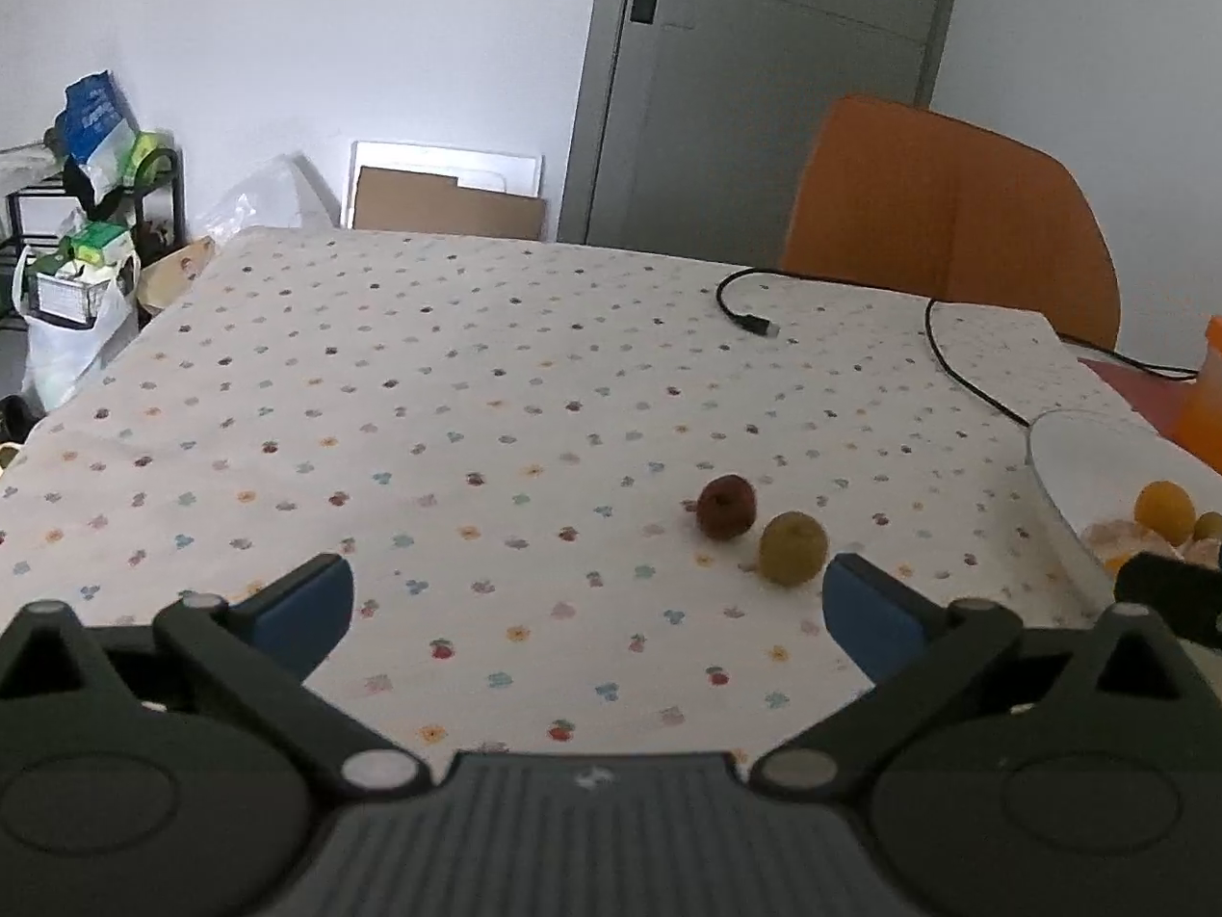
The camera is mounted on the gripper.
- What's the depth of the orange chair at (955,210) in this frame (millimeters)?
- 760 millimeters
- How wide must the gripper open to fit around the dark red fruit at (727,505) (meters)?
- 0.025 meters
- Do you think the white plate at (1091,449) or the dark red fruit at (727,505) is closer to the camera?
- The dark red fruit
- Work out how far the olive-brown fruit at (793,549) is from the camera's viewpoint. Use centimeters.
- 25.6 centimeters
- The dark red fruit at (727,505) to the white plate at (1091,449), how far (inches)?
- 9.7 inches
